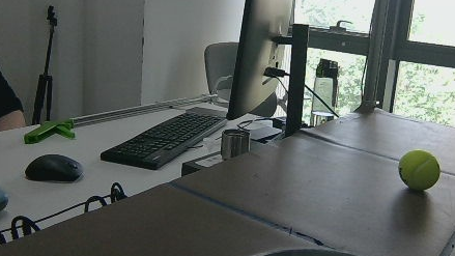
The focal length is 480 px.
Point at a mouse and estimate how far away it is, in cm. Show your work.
Location: (50, 167)
Edge pixels: (53, 154), (53, 180)
Span in the image = 180 - 154 = 26 px
Actual span ≈ 5.3 cm
Distance from the camera = focal length * actual span / span in the image = 480 * 5.3 / 26 = 97.8 cm
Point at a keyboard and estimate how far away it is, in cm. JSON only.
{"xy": [155, 146], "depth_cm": 115.1}
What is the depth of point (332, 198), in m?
0.740
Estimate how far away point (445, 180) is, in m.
0.864
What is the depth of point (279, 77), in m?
1.257
